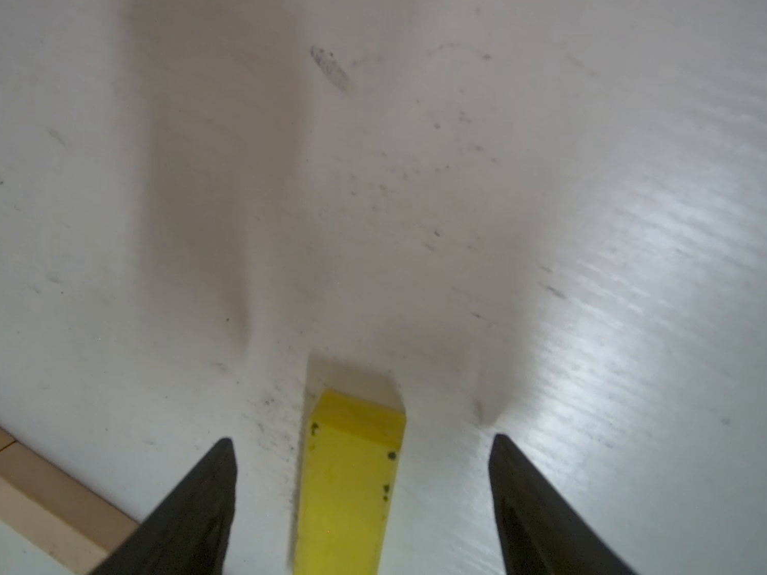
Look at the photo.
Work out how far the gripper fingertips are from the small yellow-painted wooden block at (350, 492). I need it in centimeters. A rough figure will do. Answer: 2
